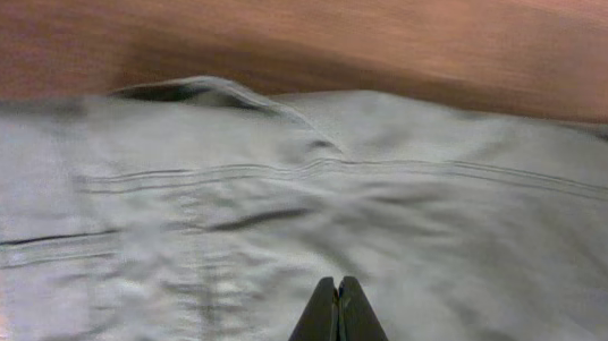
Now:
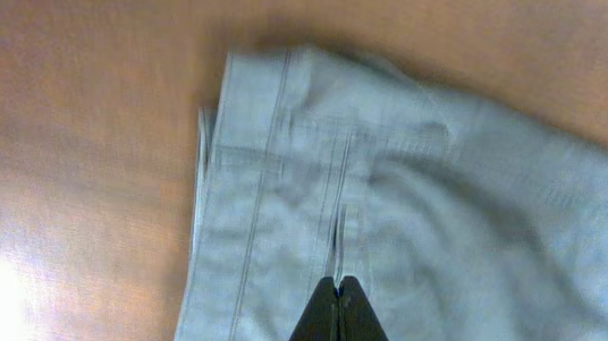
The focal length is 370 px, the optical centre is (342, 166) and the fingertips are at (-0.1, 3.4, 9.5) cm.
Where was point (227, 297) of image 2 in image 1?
out of view
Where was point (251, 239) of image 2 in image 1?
out of view
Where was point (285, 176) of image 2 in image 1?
[123, 252]
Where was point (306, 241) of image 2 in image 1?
[173, 320]
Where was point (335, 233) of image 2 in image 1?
[207, 303]
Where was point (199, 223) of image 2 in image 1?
[9, 340]
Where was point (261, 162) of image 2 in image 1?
[77, 247]
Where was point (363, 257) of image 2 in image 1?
[250, 328]
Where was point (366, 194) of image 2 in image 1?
[239, 245]
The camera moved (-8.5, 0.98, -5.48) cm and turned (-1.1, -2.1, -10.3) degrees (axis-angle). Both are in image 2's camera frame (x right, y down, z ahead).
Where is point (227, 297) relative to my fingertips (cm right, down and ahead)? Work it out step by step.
Same point in image 1: out of view, so can't triangulate
Estimated depth ≈ 27.6 cm
Right of the camera = (x - centre x) · depth / focal length = (227 - 342) · 27.6 / 370 = -8.6 cm
Down from the camera = (y - centre y) · depth / focal length = (297 - 166) · 27.6 / 370 = 9.8 cm
Offset = (right, down, depth) - fingertips = (-8.6, 9.8, 27.6) - (-0.1, 3.4, 9.5) = (-8.5, 6.4, 18.1) cm
If I closed now, would that point be between the fingertips? no
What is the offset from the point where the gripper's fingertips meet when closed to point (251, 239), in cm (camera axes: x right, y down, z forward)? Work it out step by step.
Same point in image 1: out of view, so can't triangulate
Estimated depth ≈ 27.6 cm
Right of the camera = (x - centre x) · depth / focal length = (251 - 342) · 27.6 / 370 = -6.8 cm
Down from the camera = (y - centre y) · depth / focal length = (239 - 166) · 27.6 / 370 = 5.4 cm
Offset = (right, down, depth) - fingertips = (-6.8, 5.4, 27.6) - (-0.1, 3.4, 9.5) = (-6.7, 2.0, 18.1) cm
If I closed now, would that point be between the fingertips? no
